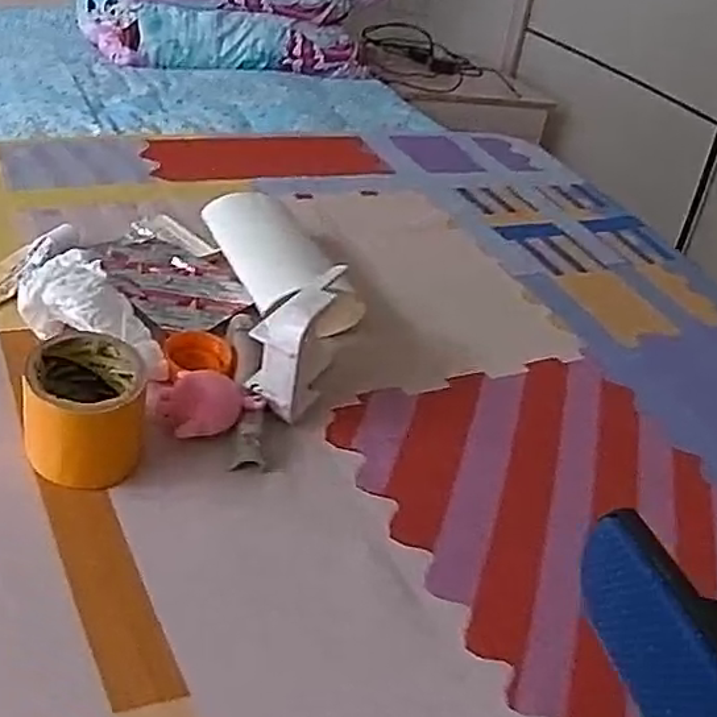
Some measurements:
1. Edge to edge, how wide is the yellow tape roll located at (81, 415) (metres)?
Around 0.045 metres
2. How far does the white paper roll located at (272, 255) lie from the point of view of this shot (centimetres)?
Around 40.8 centimetres
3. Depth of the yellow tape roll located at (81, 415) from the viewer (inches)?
Around 11.0 inches
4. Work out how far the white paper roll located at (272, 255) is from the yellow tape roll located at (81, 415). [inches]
Around 6.3 inches
